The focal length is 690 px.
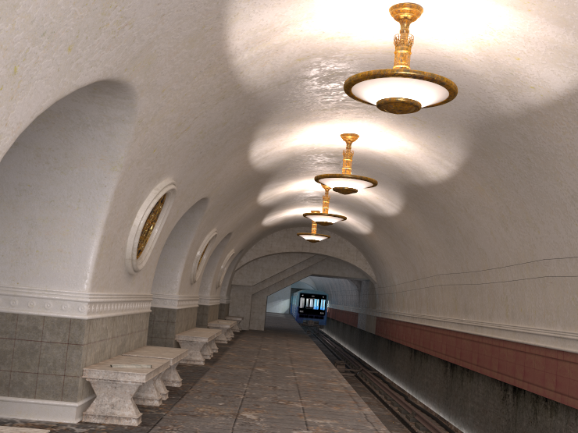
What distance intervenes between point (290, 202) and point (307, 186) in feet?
7.51

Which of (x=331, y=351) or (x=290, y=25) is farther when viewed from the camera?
(x=331, y=351)

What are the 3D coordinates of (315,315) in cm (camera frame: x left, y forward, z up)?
(-184, 4847, -698)

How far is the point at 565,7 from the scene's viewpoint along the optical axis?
216 inches

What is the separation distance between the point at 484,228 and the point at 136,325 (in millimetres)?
5878

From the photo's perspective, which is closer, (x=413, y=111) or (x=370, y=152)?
(x=413, y=111)

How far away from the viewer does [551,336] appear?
935cm

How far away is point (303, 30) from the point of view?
21.5ft

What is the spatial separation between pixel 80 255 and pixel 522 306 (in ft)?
22.6

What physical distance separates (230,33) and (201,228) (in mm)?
7145

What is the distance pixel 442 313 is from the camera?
15.6 meters

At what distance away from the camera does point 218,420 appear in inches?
284

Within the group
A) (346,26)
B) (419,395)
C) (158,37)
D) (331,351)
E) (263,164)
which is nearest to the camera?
(158,37)

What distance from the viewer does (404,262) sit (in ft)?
62.5

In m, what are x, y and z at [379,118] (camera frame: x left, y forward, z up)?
(-1.30, 9.94, 1.39)

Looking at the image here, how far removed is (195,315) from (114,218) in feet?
29.4

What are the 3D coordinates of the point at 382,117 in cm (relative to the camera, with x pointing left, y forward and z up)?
(-132, 984, 140)

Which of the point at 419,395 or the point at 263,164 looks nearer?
the point at 263,164

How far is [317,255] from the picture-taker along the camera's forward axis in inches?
1059

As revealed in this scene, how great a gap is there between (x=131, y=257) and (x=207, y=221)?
5.00 meters

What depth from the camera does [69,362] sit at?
256 inches

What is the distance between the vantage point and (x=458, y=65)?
732 cm

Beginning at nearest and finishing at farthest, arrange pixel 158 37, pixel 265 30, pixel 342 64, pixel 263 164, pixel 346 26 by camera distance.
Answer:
pixel 158 37
pixel 265 30
pixel 346 26
pixel 342 64
pixel 263 164
